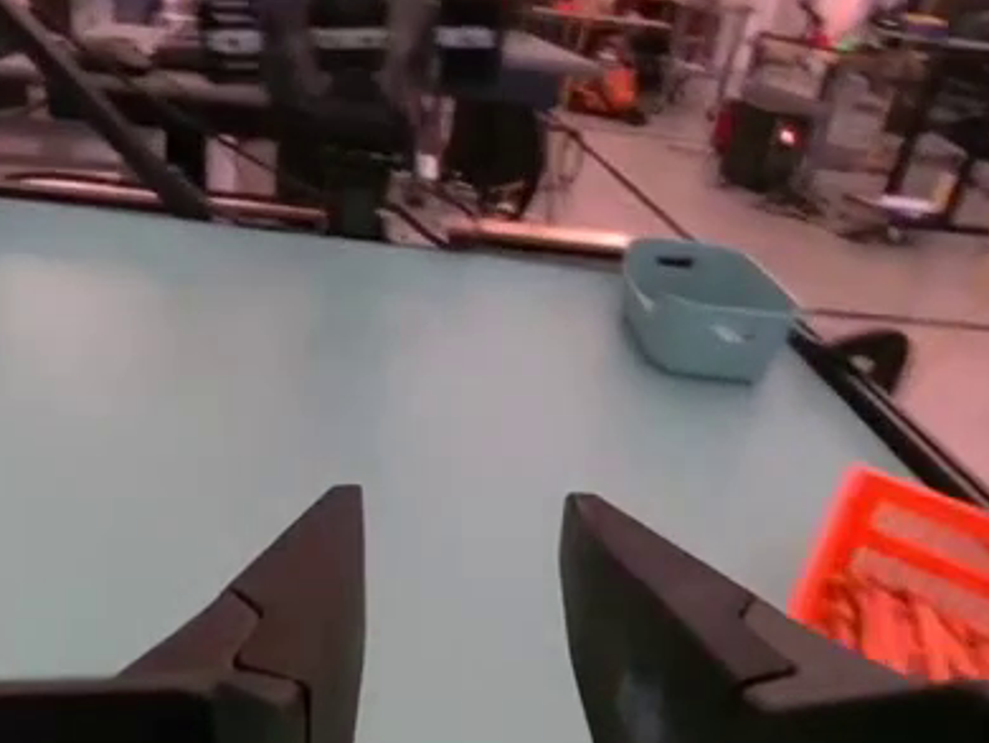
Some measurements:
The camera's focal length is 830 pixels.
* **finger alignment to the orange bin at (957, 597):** right by 10.0 inches, down by 6.6 inches
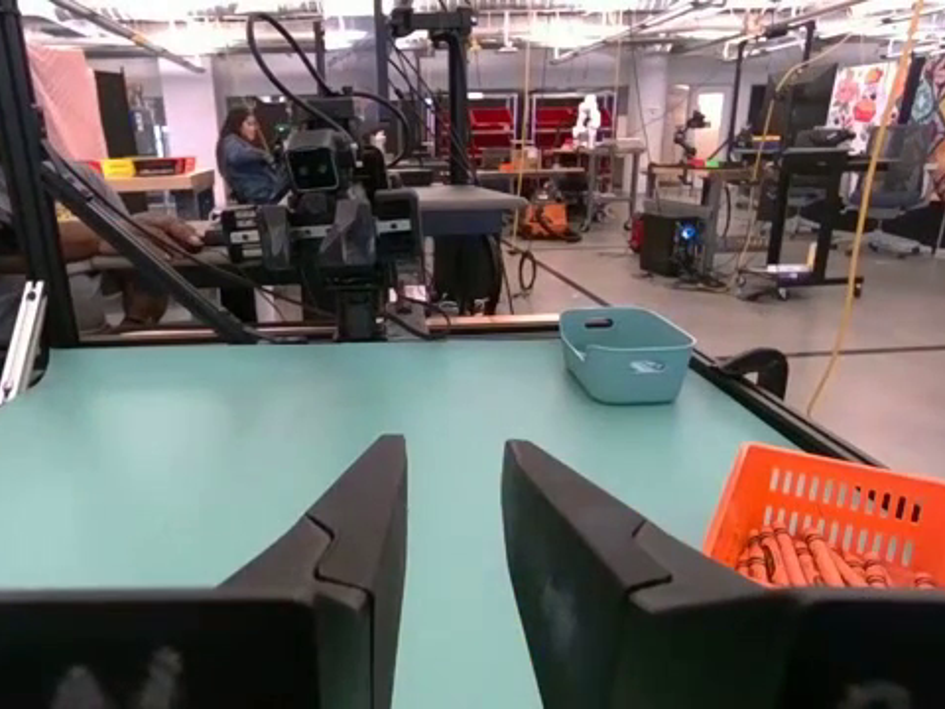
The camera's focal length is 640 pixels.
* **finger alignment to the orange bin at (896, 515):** right by 11.1 inches, down by 6.3 inches
